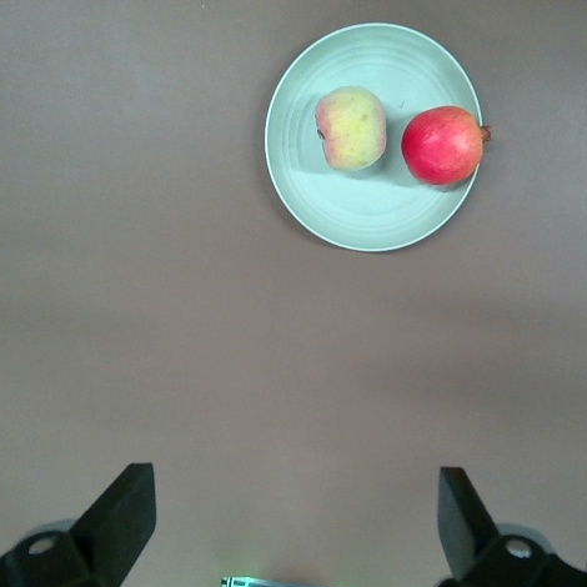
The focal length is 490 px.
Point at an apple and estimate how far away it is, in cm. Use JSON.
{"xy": [442, 145], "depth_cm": 45.3}
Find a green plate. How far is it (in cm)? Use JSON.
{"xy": [367, 220], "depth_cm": 53.6}
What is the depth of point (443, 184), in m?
0.49
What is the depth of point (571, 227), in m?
0.55
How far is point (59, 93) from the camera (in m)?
0.51
